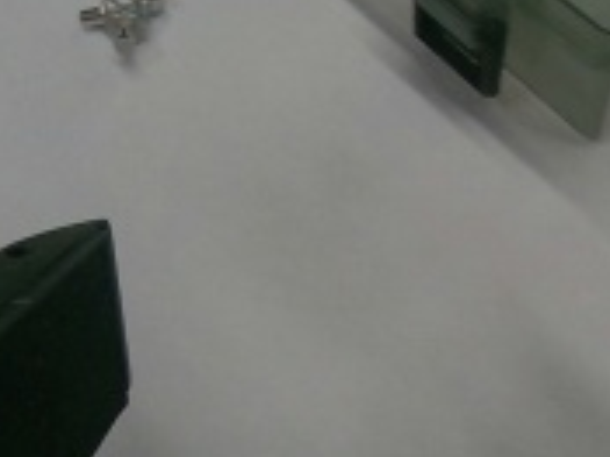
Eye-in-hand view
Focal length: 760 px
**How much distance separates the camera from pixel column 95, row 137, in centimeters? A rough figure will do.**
20 cm

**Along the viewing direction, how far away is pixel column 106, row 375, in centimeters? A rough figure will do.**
9 cm

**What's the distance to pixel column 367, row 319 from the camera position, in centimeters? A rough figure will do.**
16 cm

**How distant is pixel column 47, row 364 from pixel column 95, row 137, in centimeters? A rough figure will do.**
13 cm

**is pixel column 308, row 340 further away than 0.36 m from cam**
no

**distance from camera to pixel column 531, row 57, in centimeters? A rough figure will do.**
16 cm

